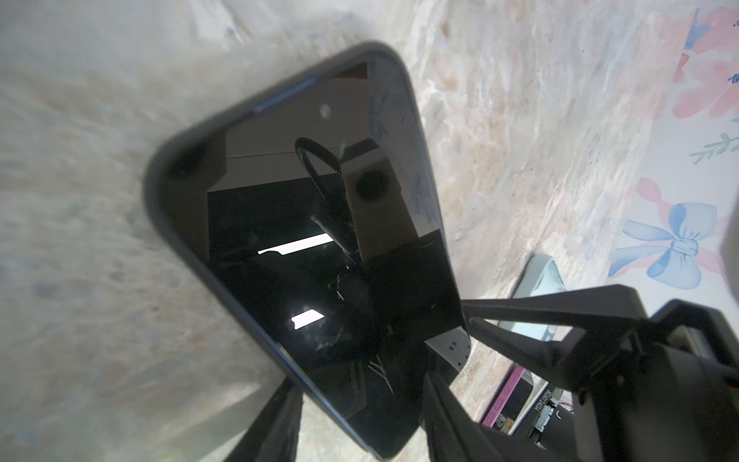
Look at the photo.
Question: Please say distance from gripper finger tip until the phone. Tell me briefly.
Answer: It measures 6.7 cm.

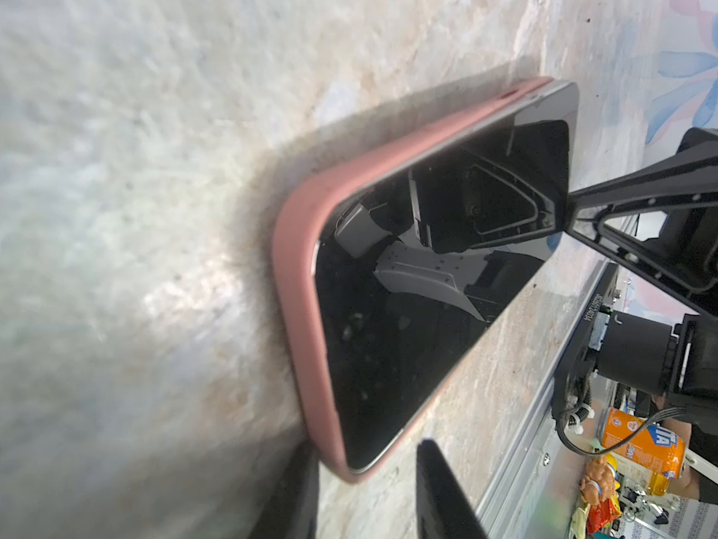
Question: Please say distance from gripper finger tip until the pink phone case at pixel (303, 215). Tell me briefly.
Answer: It measures 6.0 cm.

